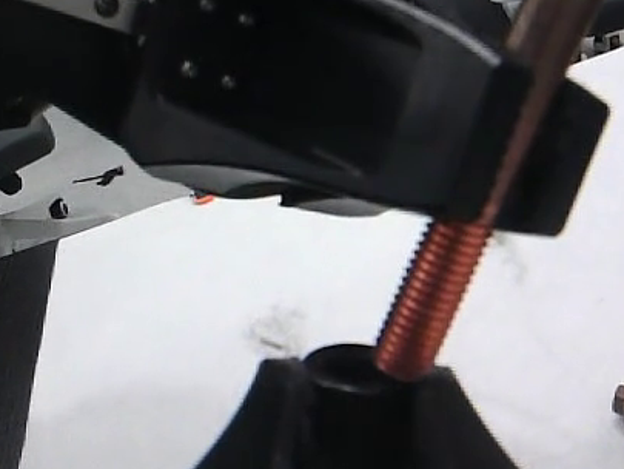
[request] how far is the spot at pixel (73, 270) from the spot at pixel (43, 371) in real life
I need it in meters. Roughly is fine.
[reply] 0.12
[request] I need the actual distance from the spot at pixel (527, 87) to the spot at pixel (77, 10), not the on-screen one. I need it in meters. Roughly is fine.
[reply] 0.08
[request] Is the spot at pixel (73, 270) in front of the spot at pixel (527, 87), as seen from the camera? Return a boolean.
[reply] False
